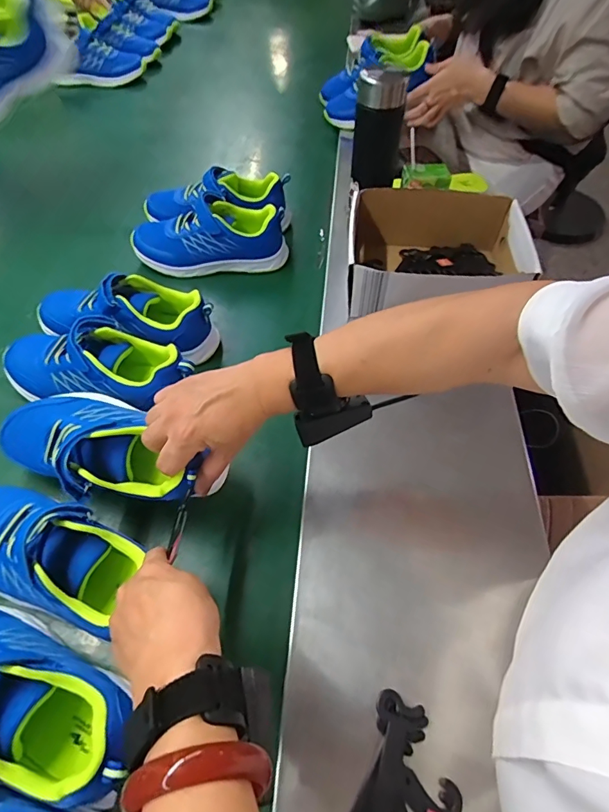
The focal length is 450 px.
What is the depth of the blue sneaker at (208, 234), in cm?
70.2
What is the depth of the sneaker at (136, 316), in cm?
58.6
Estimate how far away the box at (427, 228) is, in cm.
62.9
